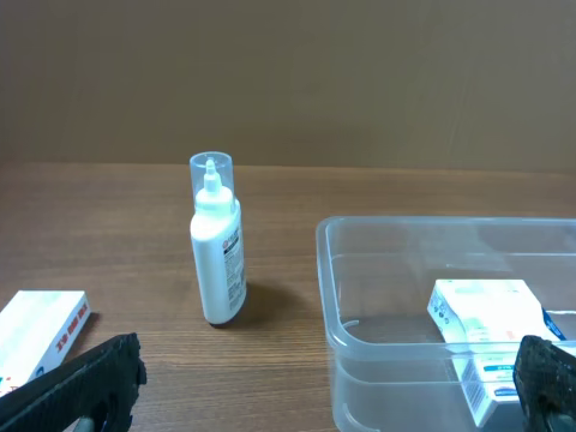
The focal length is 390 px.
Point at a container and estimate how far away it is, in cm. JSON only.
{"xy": [384, 256], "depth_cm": 31.5}
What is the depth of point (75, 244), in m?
0.419
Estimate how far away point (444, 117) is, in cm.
60.1
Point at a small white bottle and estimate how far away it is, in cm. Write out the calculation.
Pixel: (216, 221)
Edge pixels: (190, 240), (241, 237)
Span in the image = √((241 - 190)² + (240 - 237)²) = 51 px
True span ≈ 3.7 cm
Distance from the camera = focal length × true span / span in the image = 390 × 3.7 / 51 = 28.3 cm
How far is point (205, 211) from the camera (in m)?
0.285
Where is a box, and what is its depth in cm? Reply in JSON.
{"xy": [22, 347], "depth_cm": 26.8}
